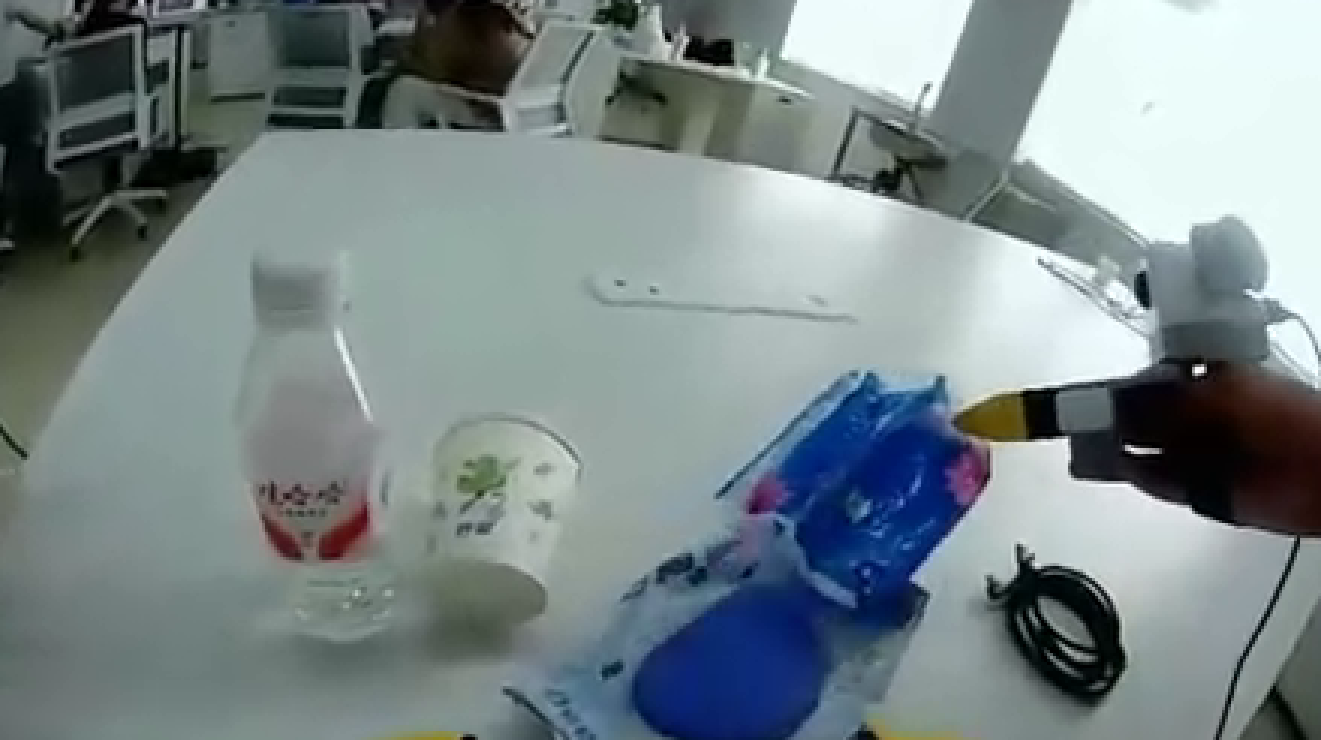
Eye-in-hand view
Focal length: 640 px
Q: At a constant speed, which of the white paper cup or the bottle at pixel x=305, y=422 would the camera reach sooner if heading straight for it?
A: the bottle
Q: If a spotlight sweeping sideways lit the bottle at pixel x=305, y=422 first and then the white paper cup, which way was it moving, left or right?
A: right
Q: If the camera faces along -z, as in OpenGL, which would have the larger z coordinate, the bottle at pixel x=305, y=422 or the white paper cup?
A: the bottle
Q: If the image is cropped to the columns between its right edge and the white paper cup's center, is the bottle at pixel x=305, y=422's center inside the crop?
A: no
